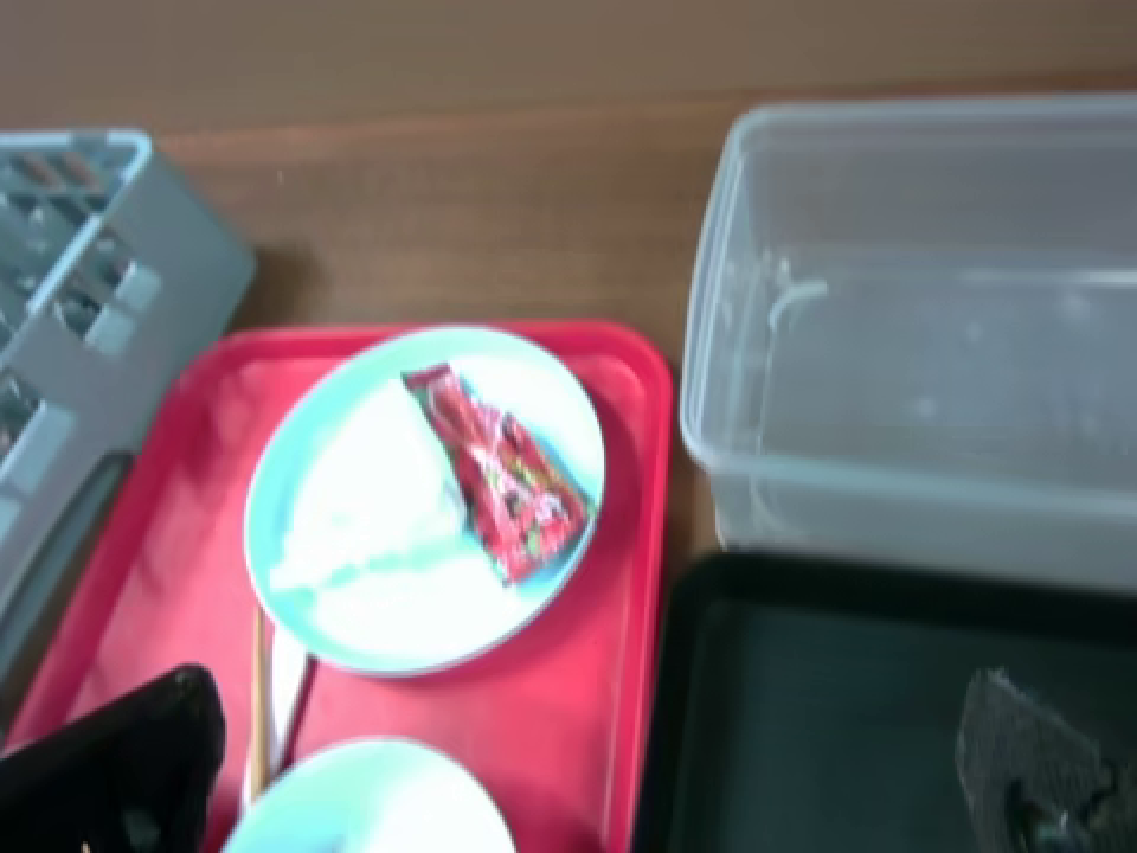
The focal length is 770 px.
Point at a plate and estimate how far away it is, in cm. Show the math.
Position in the image: (403, 619)
Edges: (291, 634), (559, 366)
Size in pixels = √((559 - 291)² + (634 - 366)²) = 379 px
True size ≈ 18.0 cm
Distance from the camera = focal length × true size / size in pixels = 770 × 18.0 / 379 = 36.6 cm
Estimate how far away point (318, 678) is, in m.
0.355
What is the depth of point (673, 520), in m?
0.362
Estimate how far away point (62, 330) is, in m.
0.391
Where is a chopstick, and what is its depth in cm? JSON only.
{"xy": [261, 650], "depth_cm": 36.3}
